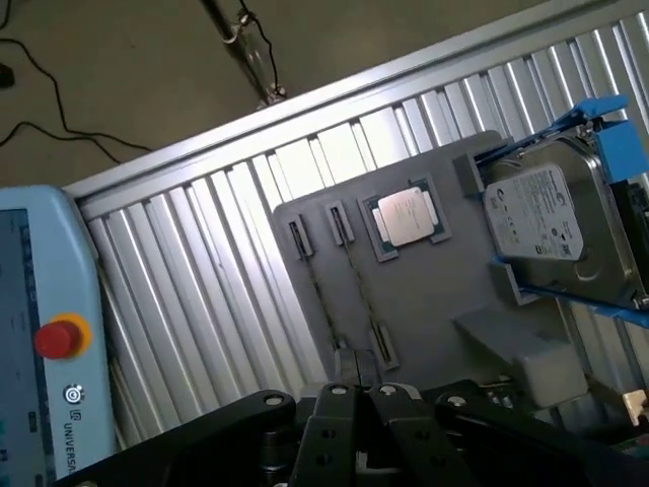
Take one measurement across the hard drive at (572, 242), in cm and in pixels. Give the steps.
Actual size: about 9.9 cm
Edges: (545, 140), (587, 299)
Apparent size = sqrt((587 - 545)^2 + (299 - 140)^2) = 164 px
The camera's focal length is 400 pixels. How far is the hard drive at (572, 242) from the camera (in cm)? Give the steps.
Distance from the camera = focal length * actual size / apparent size = 400 * 9.9 / 164 = 24.1 cm
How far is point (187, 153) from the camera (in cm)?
35.4
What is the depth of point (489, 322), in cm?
30.2
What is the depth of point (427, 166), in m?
0.343
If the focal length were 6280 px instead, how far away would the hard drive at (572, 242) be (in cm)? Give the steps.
Distance from the camera = focal length * actual size / apparent size = 6280 * 9.9 / 164 = 379.1 cm
